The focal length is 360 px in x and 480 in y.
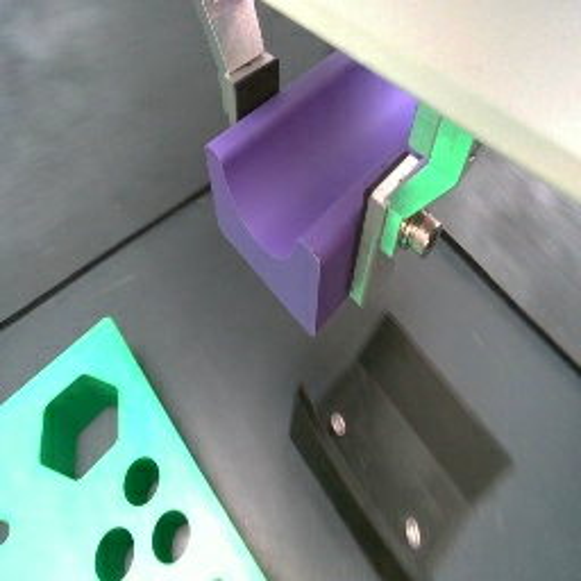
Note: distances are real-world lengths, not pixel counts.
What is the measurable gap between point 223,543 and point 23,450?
135mm

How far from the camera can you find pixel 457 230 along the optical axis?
35.8 cm

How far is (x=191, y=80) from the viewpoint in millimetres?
355

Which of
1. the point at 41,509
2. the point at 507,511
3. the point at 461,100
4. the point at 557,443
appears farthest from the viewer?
the point at 557,443

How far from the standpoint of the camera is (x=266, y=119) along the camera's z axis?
0.14 meters

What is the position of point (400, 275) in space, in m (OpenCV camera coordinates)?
(0.115, -0.013, 0.351)

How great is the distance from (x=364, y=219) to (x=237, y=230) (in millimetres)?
57

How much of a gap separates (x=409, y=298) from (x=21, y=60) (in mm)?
369

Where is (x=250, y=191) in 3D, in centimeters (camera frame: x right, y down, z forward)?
(-1.4, -3.2, 14.8)

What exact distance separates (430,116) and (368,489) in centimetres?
22.0

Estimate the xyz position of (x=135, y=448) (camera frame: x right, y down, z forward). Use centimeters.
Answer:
(-9.5, 7.4, 22.5)

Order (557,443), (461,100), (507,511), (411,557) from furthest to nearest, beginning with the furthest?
(557,443) → (507,511) → (411,557) → (461,100)

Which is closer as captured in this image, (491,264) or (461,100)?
(461,100)

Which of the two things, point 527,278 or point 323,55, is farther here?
point 323,55

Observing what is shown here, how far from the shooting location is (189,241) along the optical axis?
0.36 meters

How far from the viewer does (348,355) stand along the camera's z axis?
12.33 inches

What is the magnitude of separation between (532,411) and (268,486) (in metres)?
0.23

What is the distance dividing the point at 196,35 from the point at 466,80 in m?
0.35

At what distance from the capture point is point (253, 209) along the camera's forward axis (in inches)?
5.83

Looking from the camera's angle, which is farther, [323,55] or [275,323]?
[323,55]

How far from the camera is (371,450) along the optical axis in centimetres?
27.3

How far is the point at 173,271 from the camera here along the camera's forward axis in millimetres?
341

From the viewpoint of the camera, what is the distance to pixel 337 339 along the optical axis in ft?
1.05
